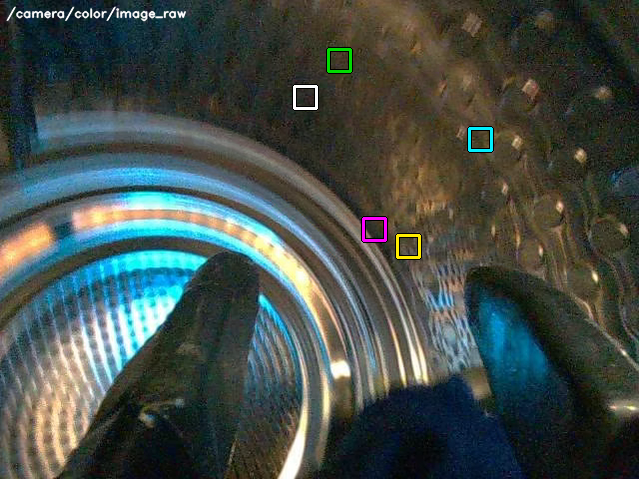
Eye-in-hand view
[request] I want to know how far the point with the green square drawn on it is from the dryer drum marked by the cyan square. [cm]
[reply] 14.3 centimeters
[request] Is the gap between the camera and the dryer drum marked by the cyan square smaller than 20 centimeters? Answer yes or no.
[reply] No
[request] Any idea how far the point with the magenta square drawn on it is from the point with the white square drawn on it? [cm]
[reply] 16.9 centimeters
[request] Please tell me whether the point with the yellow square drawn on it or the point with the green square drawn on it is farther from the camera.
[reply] The point with the yellow square drawn on it
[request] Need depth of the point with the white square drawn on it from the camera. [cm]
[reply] 40.5 centimeters
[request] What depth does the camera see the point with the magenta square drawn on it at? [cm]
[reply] 48.1 centimeters
